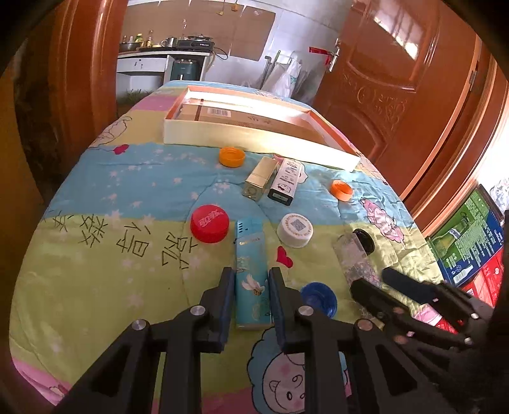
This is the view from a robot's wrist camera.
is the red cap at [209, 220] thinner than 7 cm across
yes
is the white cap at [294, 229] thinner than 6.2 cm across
yes
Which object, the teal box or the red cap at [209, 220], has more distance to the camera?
the red cap
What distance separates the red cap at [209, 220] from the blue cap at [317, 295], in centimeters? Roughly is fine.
approx. 10 cm
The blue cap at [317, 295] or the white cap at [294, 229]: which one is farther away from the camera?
the white cap
